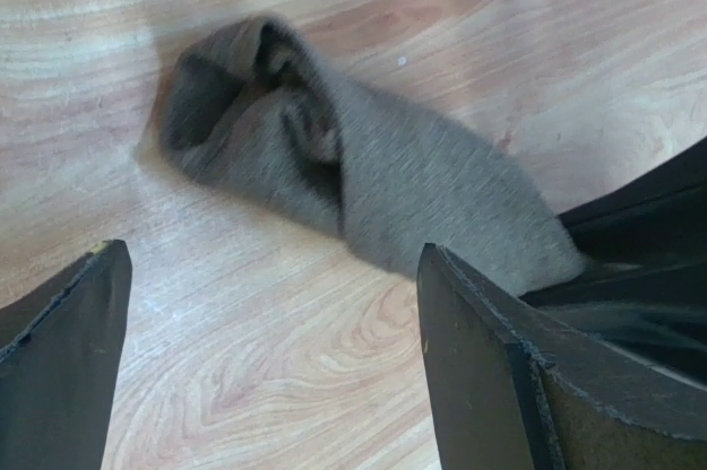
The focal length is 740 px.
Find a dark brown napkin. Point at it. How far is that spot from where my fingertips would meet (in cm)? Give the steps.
Where the fingertips would meet: pixel (273, 265), depth ≈ 14.9 cm
Dark brown napkin: pixel (284, 132), depth ≈ 20.3 cm
Forward = object depth - fingertip depth = 20.3 - 14.9 = 5.4 cm
Right of the fingertips ≈ 0.3 cm
Down from the fingertips ≈ -3.0 cm
Distance = √(forward² + right² + down²) = √(5.4² + 0.3² + (-3.0)²) = 6.2 cm
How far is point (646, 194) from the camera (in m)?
0.224
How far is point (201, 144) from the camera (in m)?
0.210
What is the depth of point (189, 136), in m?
0.208
